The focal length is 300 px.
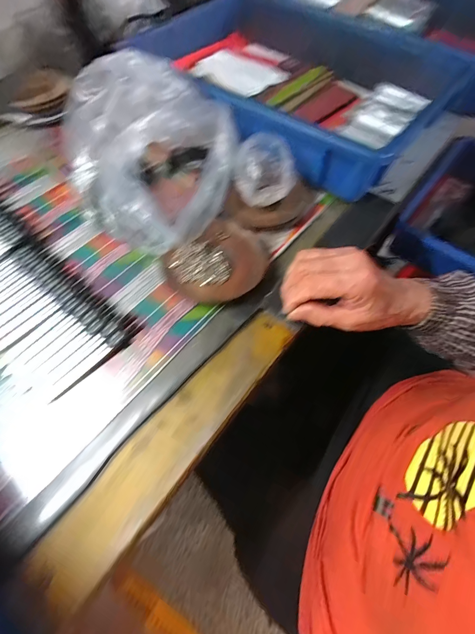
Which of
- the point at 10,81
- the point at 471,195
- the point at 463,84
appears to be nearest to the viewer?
the point at 463,84

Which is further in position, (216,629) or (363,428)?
(216,629)

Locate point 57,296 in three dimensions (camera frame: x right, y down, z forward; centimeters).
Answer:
(-19.4, -2.2, 32.6)

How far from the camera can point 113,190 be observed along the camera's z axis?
340 millimetres

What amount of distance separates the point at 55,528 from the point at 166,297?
0.21 m

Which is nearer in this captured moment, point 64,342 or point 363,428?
point 64,342

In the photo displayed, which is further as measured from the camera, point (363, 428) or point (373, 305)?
point (363, 428)

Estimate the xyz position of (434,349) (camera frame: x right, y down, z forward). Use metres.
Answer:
(0.208, 0.034, 0.318)

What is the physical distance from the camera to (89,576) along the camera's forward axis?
216 millimetres

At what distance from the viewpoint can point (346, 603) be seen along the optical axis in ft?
0.90

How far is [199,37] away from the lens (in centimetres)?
56.6

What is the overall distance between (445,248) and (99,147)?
0.49 metres

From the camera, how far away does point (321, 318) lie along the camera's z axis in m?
0.27

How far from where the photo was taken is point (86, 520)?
23.3 centimetres

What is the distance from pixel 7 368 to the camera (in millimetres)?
284

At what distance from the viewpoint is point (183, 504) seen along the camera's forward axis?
0.80 m

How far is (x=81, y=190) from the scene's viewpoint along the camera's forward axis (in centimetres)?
36.7

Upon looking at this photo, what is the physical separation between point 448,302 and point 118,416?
1.058ft

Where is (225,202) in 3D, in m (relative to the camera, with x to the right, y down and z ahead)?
(-0.015, -0.139, 0.365)

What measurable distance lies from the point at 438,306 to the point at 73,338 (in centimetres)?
35.4

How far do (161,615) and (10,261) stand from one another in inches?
30.54

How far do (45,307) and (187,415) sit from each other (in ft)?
0.64

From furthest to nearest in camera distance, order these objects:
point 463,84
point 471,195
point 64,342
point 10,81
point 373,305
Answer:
point 471,195
point 10,81
point 463,84
point 64,342
point 373,305
